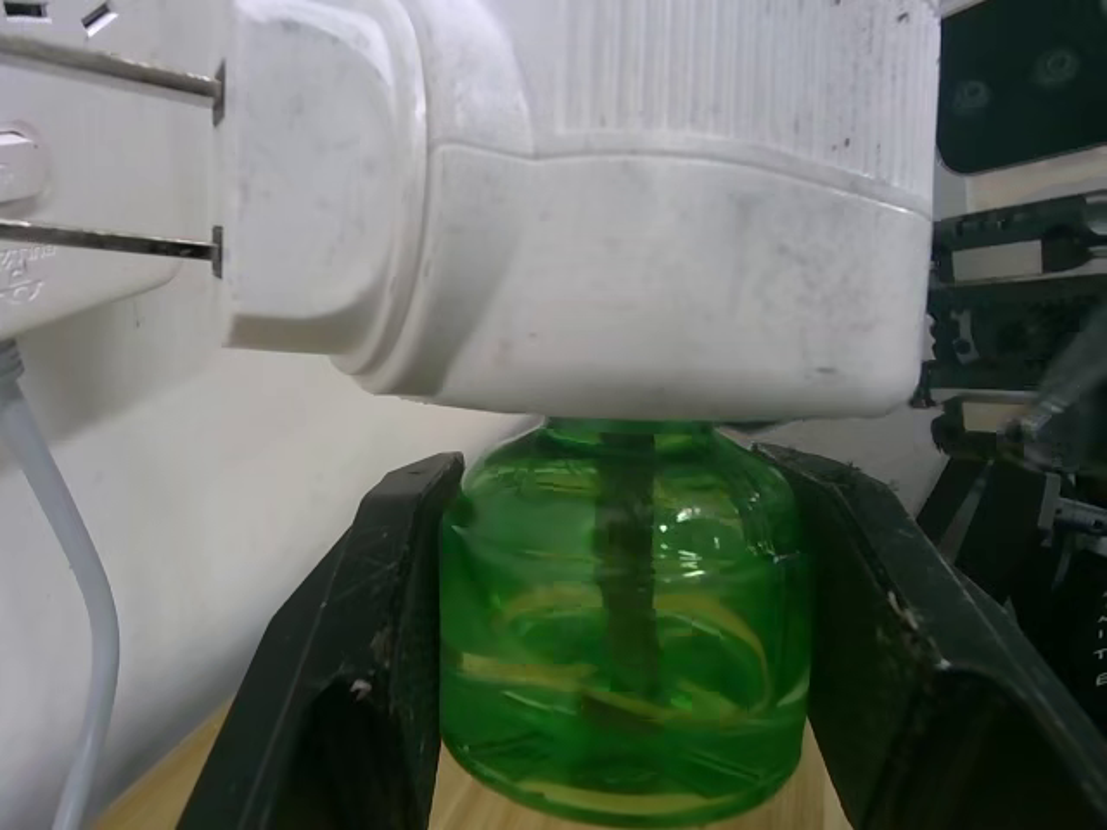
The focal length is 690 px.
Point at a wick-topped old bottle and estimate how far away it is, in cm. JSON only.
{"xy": [628, 574], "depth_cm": 6.8}
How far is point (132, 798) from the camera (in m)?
0.222
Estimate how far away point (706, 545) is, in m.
0.068
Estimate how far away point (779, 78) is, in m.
0.057
